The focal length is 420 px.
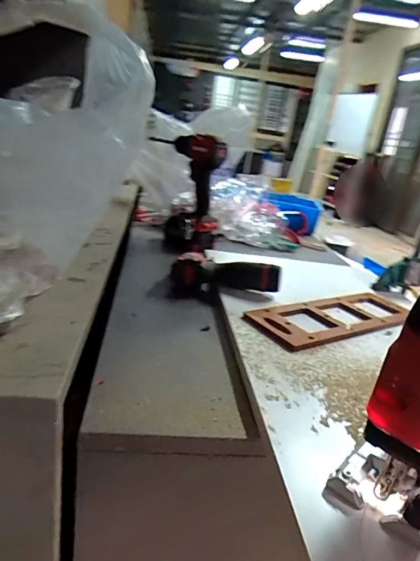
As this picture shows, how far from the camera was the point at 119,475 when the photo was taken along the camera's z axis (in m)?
0.41

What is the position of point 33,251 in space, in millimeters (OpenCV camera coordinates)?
(-167, -27, 403)

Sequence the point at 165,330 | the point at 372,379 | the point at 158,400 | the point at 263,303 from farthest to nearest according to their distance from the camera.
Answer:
1. the point at 263,303
2. the point at 165,330
3. the point at 372,379
4. the point at 158,400

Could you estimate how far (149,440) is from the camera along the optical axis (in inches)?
15.54

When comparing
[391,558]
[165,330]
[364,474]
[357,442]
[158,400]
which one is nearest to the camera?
[391,558]

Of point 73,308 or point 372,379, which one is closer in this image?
point 73,308

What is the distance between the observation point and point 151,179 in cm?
115.9

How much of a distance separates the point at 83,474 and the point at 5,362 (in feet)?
0.52

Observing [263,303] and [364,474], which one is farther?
[263,303]

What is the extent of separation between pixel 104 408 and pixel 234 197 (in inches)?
31.11

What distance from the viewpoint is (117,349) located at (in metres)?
0.53

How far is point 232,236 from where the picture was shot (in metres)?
1.07

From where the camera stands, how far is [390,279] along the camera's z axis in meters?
0.84

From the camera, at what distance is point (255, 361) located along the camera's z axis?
510mm

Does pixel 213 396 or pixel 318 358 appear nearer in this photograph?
pixel 213 396

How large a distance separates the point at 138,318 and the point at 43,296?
8.48 inches

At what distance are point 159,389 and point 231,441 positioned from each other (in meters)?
0.10

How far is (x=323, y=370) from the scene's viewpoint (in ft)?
1.68

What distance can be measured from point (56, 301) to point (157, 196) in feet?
2.77

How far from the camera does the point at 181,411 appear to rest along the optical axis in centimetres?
43.2

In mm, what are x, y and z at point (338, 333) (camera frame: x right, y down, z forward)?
(189, 78, 613)

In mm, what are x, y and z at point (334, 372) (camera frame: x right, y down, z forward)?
(154, 113, 512)

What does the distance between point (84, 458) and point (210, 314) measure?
30.7 cm
